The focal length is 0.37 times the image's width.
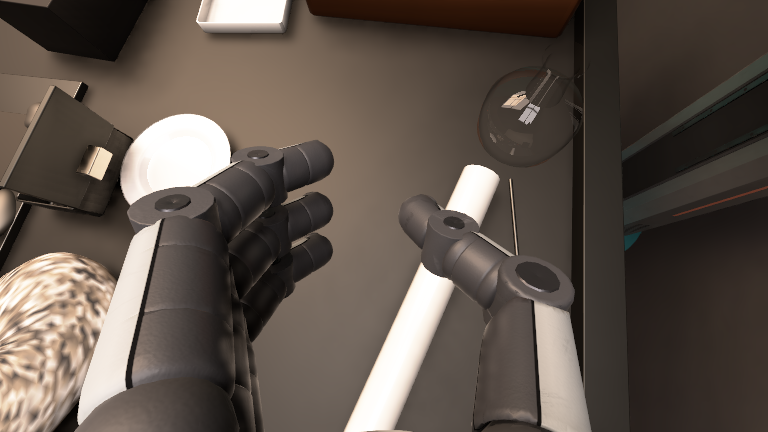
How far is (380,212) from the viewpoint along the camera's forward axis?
446mm

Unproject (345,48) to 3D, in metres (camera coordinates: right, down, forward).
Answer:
(-0.067, -0.293, 0.529)

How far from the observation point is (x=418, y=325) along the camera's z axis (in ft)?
1.158

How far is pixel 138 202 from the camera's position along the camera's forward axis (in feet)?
0.230

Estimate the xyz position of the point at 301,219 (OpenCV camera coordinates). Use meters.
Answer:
(-0.032, 0.001, 0.118)

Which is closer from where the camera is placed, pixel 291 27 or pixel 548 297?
pixel 548 297

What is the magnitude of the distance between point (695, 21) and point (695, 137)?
0.620m

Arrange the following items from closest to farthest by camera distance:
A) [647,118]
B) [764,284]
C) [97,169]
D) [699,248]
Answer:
[97,169] → [764,284] → [699,248] → [647,118]

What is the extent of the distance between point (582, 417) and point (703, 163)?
0.782 meters

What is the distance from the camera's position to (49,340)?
1.208 feet

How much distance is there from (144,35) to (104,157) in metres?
0.292

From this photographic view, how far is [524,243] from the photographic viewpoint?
0.420 meters

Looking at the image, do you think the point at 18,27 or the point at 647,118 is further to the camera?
the point at 647,118

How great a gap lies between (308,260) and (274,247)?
0.091 ft

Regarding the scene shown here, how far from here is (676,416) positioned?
0.794 m

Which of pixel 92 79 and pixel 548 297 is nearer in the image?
pixel 548 297

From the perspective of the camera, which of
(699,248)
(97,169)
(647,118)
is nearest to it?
(97,169)

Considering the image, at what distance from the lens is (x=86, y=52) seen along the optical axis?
0.548 meters

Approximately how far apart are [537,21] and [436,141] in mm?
250

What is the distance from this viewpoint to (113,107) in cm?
53.2

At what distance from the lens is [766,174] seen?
48.8 centimetres

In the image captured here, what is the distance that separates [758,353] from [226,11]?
1.274 meters

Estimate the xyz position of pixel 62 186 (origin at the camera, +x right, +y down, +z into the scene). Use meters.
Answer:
(-0.430, -0.039, 0.404)
